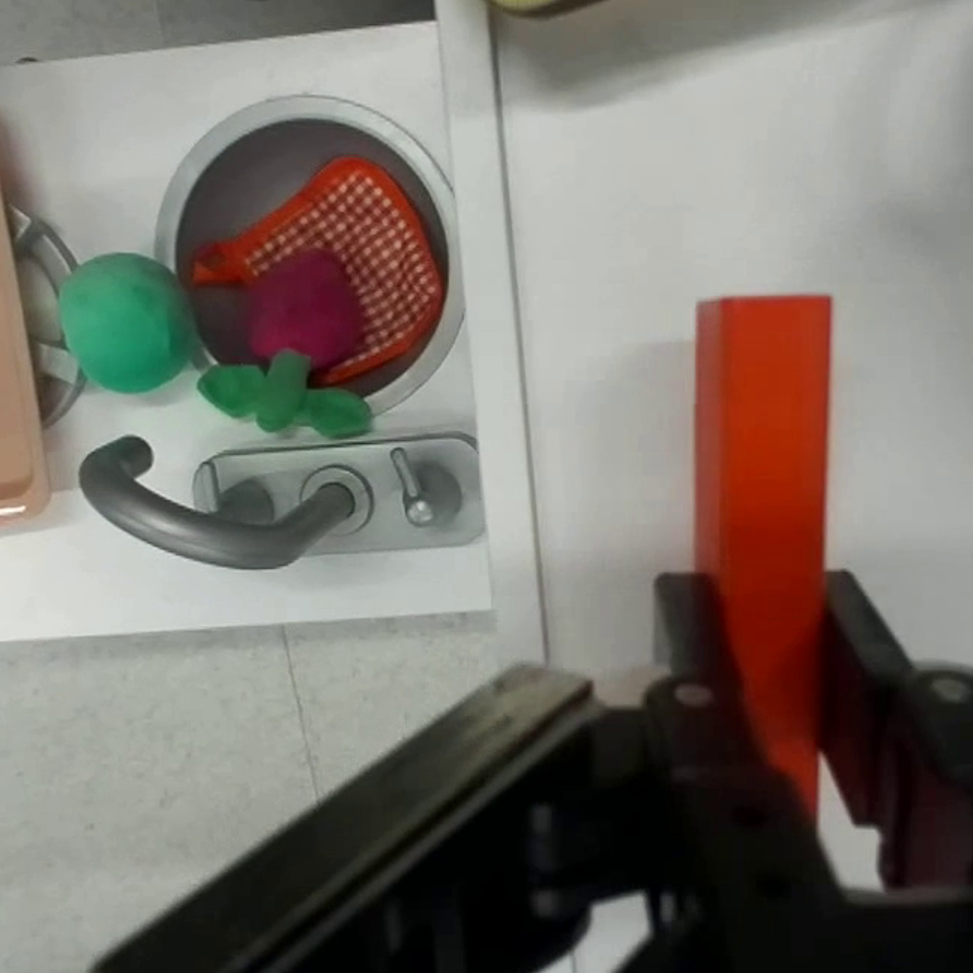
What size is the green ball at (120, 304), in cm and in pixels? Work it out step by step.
Physical span ≈ 6.5 cm
Opposite edges: (104, 255), (149, 389)
Span in the image = sqrt((149 - 104)^2 + (389 - 255)^2) = 141 px
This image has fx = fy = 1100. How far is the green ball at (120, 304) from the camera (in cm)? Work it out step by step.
Depth = focal length * physical span / span in the image = 1100 * 6.5 / 141 = 50.7 cm
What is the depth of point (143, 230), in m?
0.561
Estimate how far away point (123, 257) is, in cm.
52.9
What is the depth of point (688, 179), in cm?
19.0
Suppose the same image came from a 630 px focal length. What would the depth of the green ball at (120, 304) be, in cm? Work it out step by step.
Depth = focal length * physical span / span in the image = 630 * 6.5 / 141 = 29.0 cm
